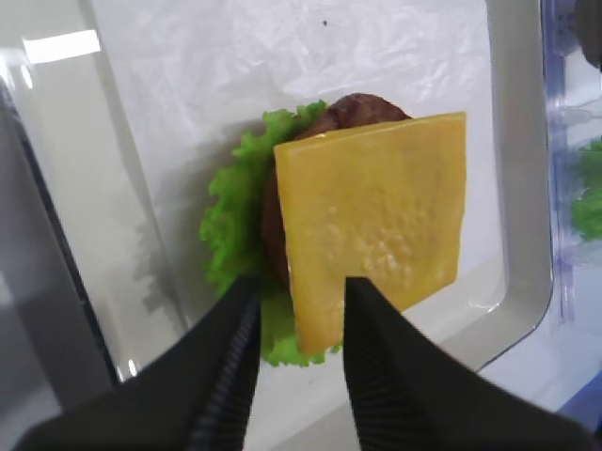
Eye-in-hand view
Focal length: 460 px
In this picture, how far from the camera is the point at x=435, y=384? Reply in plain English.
Along the camera's viewing axis, the point at x=435, y=384 is 70 millimetres out.
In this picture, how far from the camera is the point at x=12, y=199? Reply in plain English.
Along the camera's viewing axis, the point at x=12, y=199 is 159 millimetres out.
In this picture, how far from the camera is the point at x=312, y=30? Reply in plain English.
Along the camera's viewing axis, the point at x=312, y=30 is 202 millimetres out.
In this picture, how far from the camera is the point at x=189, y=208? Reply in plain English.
Along the camera's viewing axis, the point at x=189, y=208 is 187 millimetres out.
